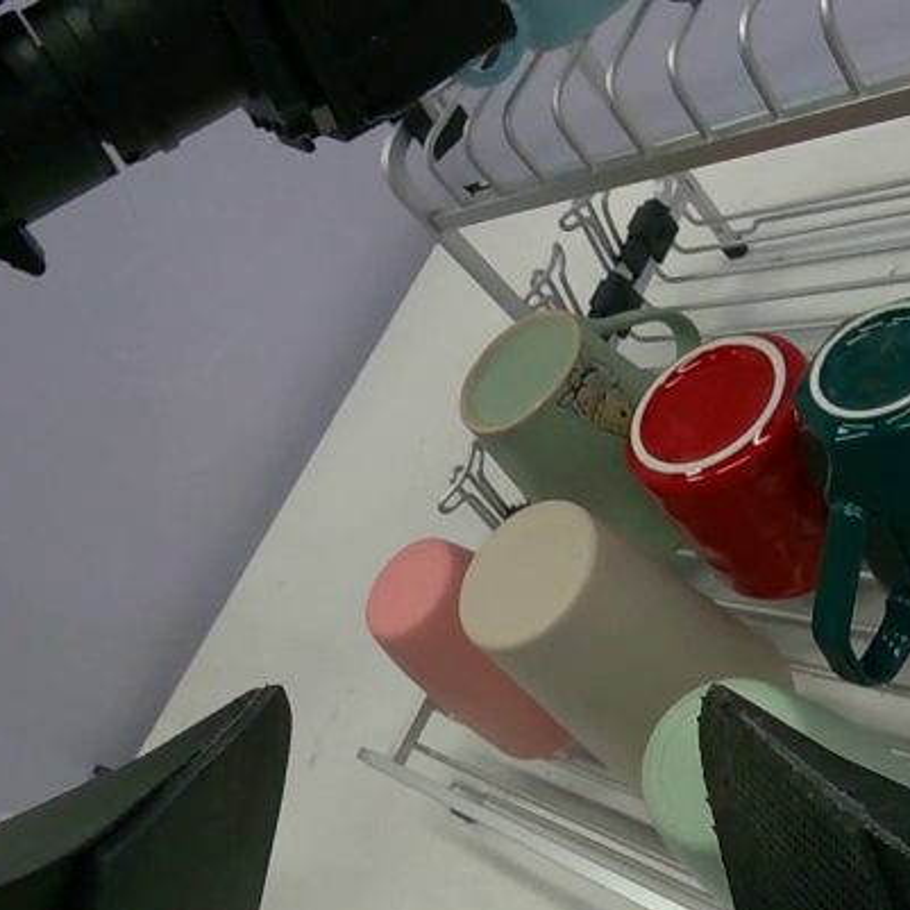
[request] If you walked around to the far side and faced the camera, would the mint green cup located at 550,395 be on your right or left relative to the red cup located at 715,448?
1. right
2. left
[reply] 1.
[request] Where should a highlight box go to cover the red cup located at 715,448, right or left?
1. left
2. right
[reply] 2.
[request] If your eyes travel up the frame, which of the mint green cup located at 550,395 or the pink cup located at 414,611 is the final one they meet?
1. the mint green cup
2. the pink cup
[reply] 1.
